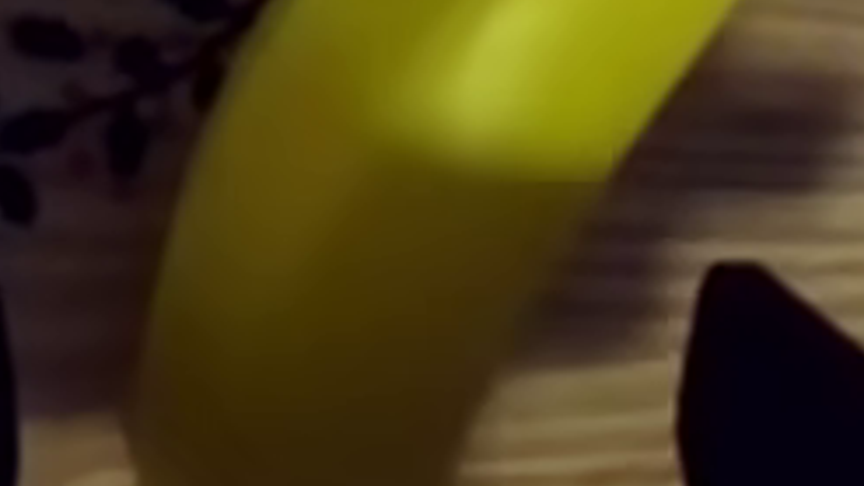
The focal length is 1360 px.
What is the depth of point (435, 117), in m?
0.114
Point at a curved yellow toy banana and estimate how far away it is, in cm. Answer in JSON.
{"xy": [522, 29], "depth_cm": 11.3}
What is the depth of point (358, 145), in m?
0.117
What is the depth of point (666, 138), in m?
0.162
